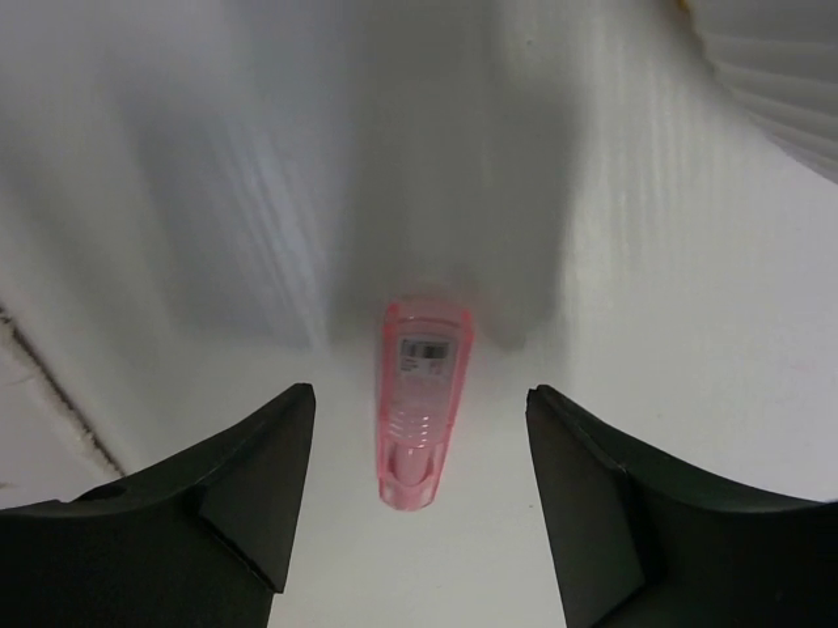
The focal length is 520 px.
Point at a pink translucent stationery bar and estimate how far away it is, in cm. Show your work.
Position in the image: (422, 399)
Edge pixels: (376, 397), (456, 413)
Size in pixels = √((456 - 376)² + (413 - 397)²) = 82 px
Actual size ≈ 2.5 cm
Distance = focal length · actual size / size in pixels = 520 · 2.5 / 82 = 15.9 cm
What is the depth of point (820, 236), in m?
0.140
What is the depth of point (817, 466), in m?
0.183
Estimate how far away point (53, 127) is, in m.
0.129
